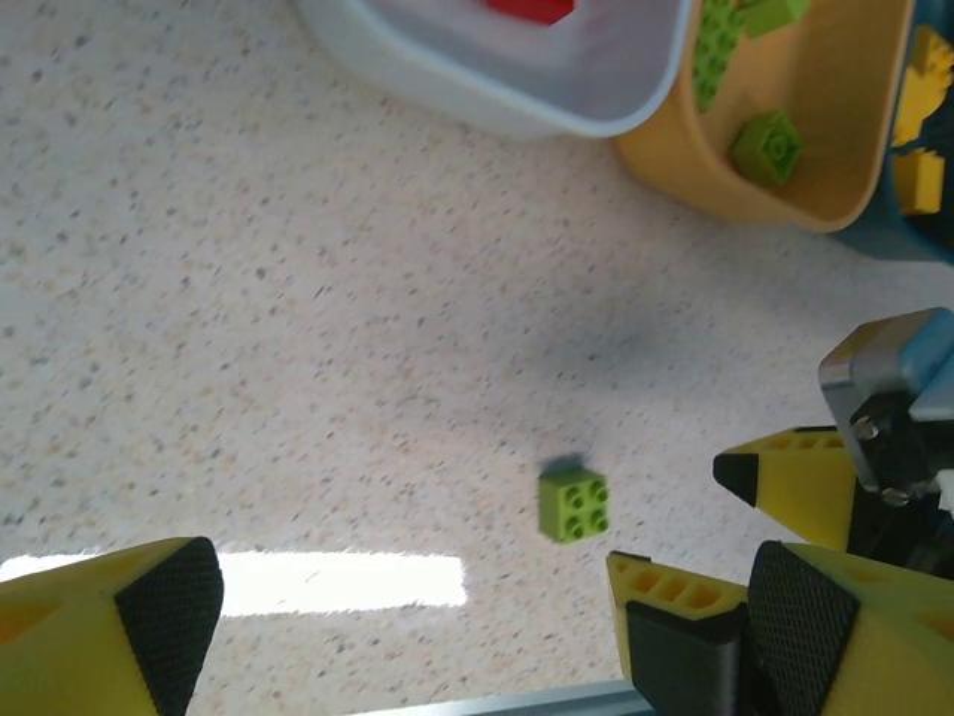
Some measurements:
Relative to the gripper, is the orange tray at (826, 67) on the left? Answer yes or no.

no

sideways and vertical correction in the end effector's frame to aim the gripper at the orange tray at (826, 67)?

209 mm right / 71 mm up

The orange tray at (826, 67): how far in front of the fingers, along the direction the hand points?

~335 mm

